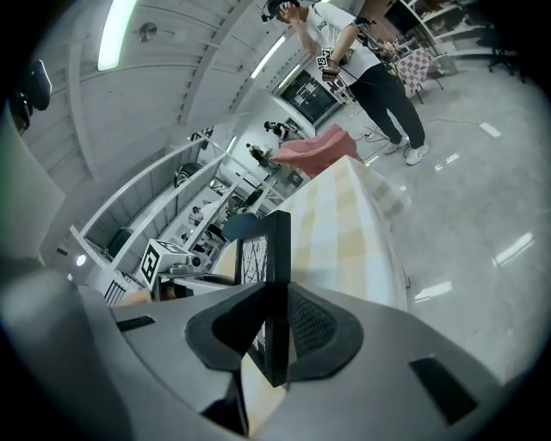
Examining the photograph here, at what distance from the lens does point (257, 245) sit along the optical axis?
0.426 ft

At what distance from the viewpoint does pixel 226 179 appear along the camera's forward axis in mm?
2205

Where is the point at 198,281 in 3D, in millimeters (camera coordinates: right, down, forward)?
(-113, 90, 159)

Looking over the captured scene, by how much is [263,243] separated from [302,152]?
5.115 ft

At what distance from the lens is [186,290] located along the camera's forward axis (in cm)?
14.5

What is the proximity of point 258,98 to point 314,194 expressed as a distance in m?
5.570

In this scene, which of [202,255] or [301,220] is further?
[202,255]

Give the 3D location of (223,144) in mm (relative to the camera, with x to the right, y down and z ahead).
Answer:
(-2169, -3040, 4628)

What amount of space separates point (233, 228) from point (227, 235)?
10.4 cm

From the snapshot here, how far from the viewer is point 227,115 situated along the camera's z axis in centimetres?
331.2

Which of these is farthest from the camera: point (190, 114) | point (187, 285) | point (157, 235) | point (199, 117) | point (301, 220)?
point (199, 117)

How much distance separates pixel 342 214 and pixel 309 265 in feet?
0.265

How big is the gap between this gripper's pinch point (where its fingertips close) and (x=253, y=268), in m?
0.028

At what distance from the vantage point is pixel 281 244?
11.2 centimetres

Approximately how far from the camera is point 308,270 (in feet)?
0.509

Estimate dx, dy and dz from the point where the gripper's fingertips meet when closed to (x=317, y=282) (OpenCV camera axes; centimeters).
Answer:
(5.2, 1.8, 2.7)

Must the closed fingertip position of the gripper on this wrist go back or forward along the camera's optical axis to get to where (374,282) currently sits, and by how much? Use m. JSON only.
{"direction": "back", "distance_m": 0.021}

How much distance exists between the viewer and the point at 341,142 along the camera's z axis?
884mm

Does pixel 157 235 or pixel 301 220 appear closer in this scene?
pixel 301 220

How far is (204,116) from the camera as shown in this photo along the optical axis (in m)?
2.515

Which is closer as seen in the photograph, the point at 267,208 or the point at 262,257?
the point at 262,257

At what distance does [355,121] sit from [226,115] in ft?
12.070

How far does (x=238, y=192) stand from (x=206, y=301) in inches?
93.50

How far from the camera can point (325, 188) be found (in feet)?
0.774

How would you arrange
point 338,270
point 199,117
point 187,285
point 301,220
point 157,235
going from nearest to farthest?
point 338,270 < point 187,285 < point 301,220 < point 157,235 < point 199,117

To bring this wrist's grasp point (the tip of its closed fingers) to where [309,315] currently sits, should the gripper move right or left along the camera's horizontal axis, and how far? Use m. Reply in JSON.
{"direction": "right", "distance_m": 0.029}

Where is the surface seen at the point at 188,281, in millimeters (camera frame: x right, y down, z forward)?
(-122, 85, 147)
